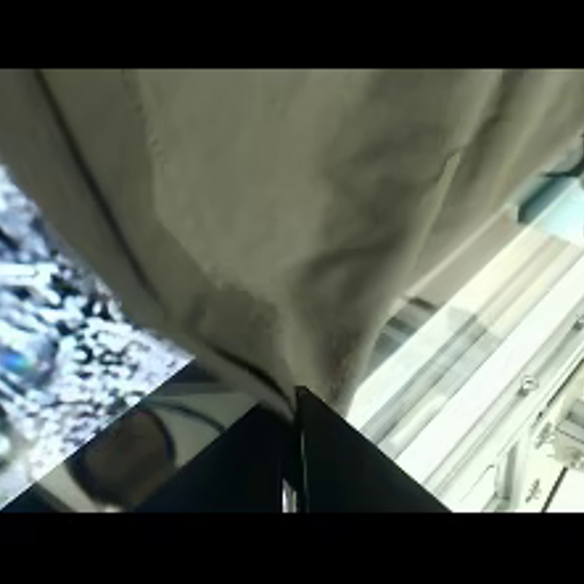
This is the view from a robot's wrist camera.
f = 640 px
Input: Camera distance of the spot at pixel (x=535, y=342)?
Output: About 38.2 cm.
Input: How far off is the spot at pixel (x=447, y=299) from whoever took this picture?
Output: About 29.4 cm.
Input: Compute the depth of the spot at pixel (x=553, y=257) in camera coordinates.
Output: About 36.1 cm.
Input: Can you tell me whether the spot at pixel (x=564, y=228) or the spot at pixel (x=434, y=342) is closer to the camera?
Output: The spot at pixel (x=434, y=342).
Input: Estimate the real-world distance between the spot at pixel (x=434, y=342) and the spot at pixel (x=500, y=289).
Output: About 5.5 cm.
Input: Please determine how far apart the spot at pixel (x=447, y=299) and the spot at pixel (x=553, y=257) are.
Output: About 10.3 cm.
